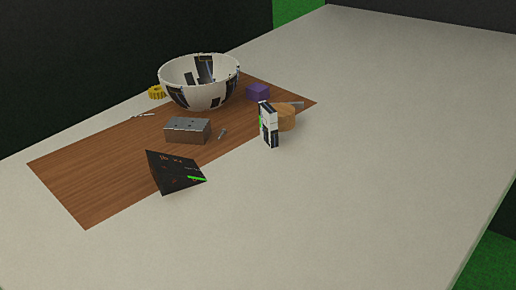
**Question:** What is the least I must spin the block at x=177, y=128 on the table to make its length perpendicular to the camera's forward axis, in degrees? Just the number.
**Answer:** 13

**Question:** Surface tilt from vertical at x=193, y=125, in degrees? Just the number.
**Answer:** 89

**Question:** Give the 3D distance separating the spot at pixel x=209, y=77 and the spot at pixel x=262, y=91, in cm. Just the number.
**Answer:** 15

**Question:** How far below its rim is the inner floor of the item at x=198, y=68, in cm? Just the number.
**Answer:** 8

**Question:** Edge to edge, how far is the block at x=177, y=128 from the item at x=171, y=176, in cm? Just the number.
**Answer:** 5

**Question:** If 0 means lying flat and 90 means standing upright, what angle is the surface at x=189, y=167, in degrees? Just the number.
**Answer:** 32

